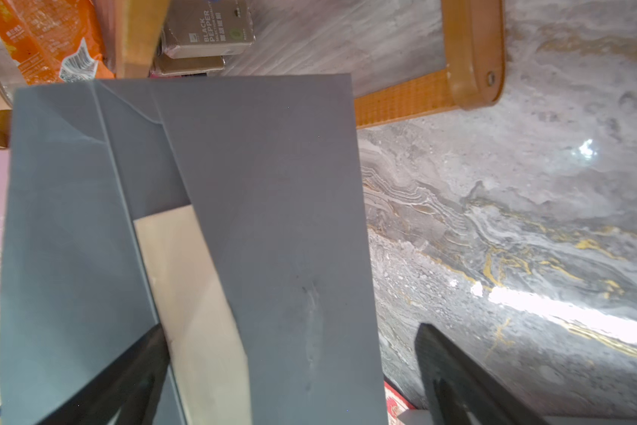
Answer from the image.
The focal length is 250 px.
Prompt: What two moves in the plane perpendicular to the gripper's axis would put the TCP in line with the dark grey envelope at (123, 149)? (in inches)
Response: The in-plane displacement from the gripper axis to the dark grey envelope at (123, 149) amounts to 2.3 inches to the left and 2.5 inches up.

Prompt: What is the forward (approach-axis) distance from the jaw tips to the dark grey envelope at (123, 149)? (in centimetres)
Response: In the pointing direction, the distance still to close between the jaws and the dark grey envelope at (123, 149) is 2.0 centimetres.

